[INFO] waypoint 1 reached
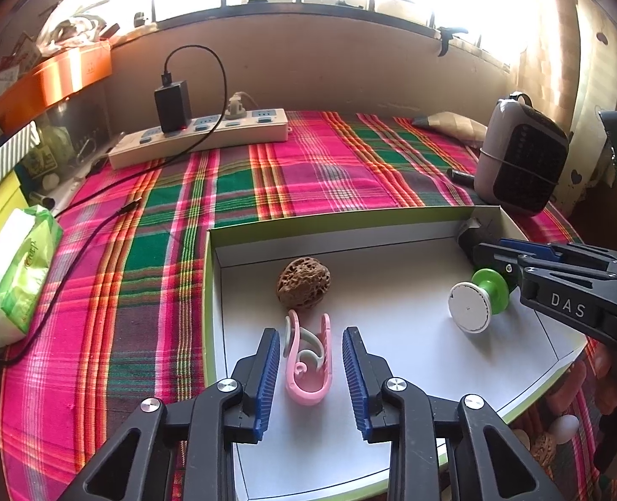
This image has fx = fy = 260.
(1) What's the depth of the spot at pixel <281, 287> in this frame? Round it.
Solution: I'd say 14 cm.
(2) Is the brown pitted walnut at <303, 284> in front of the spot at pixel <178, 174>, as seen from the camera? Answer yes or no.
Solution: Yes.
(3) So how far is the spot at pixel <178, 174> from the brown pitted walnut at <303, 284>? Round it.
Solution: Somewhere around 22 cm.
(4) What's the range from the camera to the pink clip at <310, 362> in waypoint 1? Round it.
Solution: About 12 cm.
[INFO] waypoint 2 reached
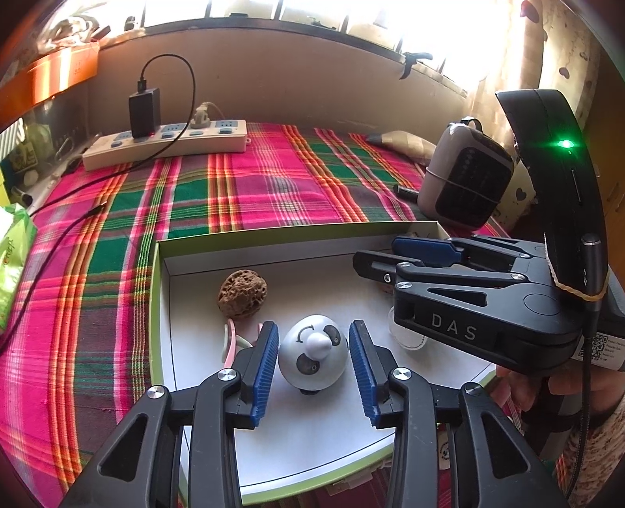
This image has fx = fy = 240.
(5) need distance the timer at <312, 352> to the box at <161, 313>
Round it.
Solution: I'd say 9 cm.
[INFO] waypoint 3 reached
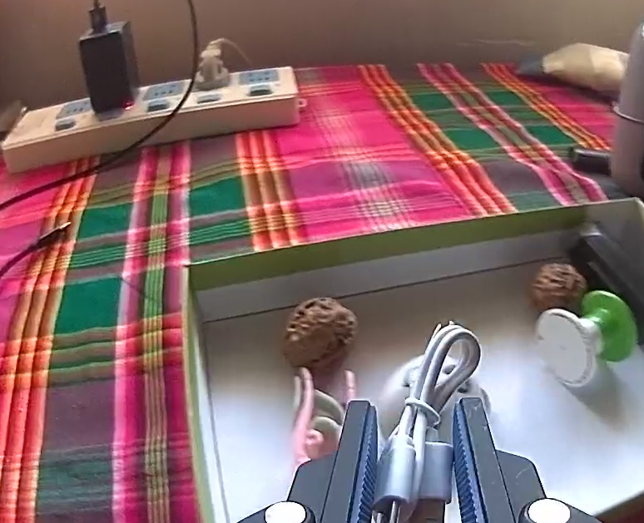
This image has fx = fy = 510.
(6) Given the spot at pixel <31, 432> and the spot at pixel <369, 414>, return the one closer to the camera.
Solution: Should be the spot at pixel <369, 414>.
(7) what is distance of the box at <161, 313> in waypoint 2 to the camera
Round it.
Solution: The box at <161, 313> in waypoint 2 sits about 12 cm away.
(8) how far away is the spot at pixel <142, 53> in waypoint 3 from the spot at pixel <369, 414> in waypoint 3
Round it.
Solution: I get 53 cm.
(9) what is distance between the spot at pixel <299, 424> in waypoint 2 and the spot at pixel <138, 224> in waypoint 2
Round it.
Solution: Somewhere around 21 cm.
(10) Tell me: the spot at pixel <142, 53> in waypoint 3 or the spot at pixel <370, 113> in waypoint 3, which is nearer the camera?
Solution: It's the spot at pixel <370, 113> in waypoint 3.
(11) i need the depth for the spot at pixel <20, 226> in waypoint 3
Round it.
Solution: Somewhere near 31 cm.
